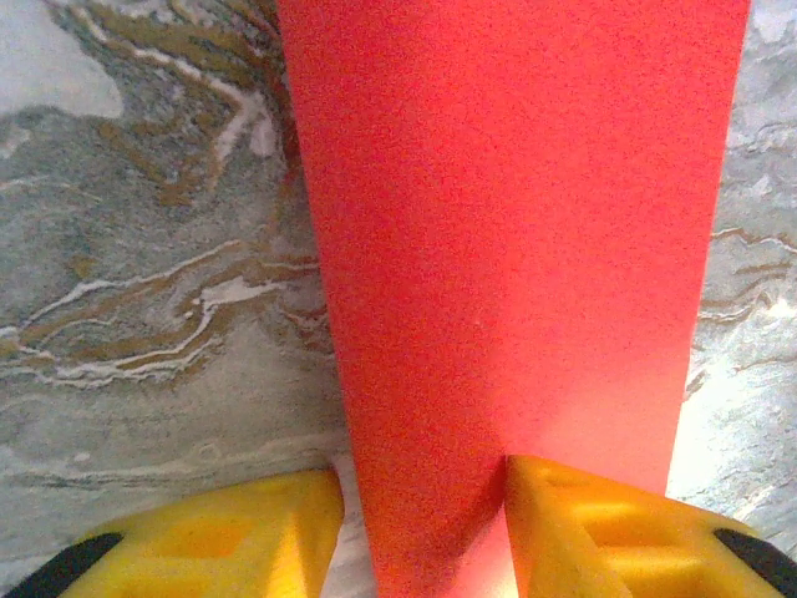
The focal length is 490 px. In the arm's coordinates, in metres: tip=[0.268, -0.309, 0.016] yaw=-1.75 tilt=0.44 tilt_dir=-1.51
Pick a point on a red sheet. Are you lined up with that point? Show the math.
Red sheet: pixel (513, 158)
Going straight down, the gripper lands at: (411, 483)
Offset right in the image ≈ 0.016 m
Offset up in the image ≈ 0.059 m
Image right, in the arm's axes = (cos(yaw), sin(yaw)) = (cos(-1.75), sin(-1.75)) = (-0.178, -0.984)
Image up, in the arm's axes = (-sin(yaw), cos(yaw)) = (0.984, -0.178)
Move = offset right · image right + offset up · image up = 0.016 · (-0.178, -0.984) + 0.059 · (0.984, -0.178) = (0.055, -0.026) m
Goal = tip + move = (0.268, -0.309) + (0.055, -0.026) = (0.323, -0.335) m
Distance to move = √(0.055² + (-0.026)²) = 0.061 m
Lined up (within 0.02 m)? 0.061 ≥ 0.02, so no
